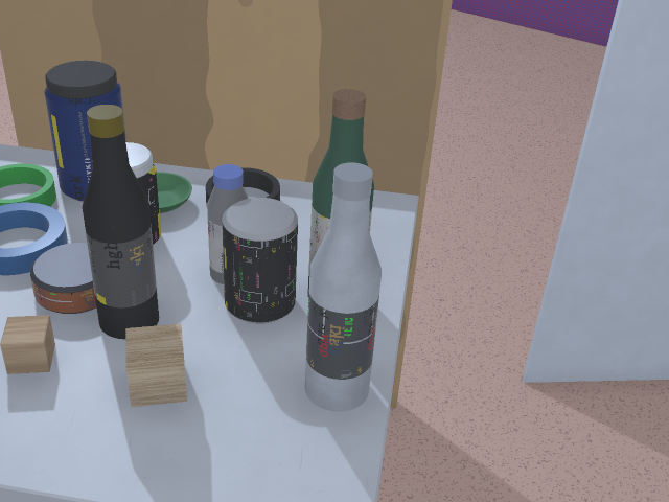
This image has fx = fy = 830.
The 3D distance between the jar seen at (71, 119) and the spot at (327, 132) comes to 57 cm.
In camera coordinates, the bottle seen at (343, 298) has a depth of 67 cm.
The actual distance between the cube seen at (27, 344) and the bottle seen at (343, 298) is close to 30 cm.
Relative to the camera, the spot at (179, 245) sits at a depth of 94 cm.
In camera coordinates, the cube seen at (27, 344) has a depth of 74 cm.
